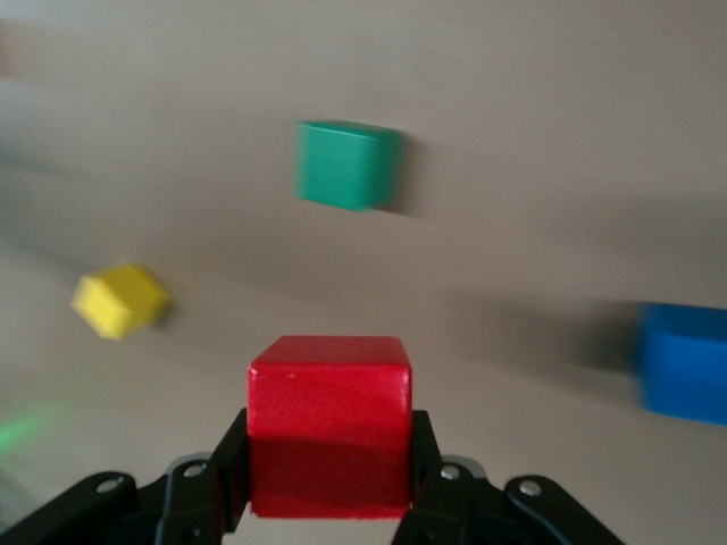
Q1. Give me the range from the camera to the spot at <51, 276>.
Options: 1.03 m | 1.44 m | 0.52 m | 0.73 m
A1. 0.52 m

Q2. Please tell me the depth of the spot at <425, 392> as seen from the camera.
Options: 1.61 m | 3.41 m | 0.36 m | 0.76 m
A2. 0.36 m

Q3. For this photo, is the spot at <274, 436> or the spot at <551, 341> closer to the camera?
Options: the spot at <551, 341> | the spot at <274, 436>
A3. the spot at <274, 436>

